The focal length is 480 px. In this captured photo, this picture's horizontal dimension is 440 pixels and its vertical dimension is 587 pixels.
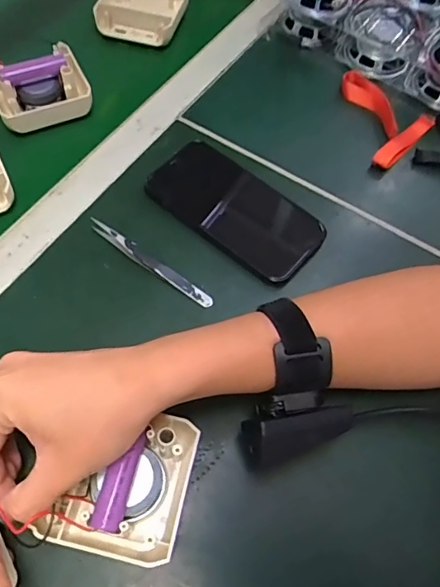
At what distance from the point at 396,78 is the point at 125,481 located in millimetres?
490

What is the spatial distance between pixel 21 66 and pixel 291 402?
0.406 metres

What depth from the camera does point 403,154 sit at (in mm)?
481

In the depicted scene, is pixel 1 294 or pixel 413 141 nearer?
pixel 1 294

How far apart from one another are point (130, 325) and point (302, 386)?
0.517 ft

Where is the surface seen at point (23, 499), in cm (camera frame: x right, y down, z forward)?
(-11.0, 11.6, 26.0)

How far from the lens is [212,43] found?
55.4cm

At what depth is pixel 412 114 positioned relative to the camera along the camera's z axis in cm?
50.4

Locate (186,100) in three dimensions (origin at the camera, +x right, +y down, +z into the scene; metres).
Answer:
(-0.035, -0.201, 0.501)

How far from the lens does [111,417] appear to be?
25.8 centimetres

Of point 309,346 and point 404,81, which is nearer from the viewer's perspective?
point 309,346

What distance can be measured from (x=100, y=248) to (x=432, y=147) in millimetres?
343

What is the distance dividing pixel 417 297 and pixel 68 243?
284 millimetres

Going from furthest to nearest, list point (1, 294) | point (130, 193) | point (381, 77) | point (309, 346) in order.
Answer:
point (381, 77)
point (130, 193)
point (1, 294)
point (309, 346)

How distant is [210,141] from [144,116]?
77 mm

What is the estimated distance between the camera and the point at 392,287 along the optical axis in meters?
0.366

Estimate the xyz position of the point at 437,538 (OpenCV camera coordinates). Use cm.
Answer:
(15.3, 17.2, 33.2)

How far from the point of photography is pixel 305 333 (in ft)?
0.963

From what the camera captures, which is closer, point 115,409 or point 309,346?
point 115,409

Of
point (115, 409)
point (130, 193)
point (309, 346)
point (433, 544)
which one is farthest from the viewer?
point (130, 193)

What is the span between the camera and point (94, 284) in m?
0.392

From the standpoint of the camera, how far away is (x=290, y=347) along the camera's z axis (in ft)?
0.943

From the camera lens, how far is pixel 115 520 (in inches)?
10.92
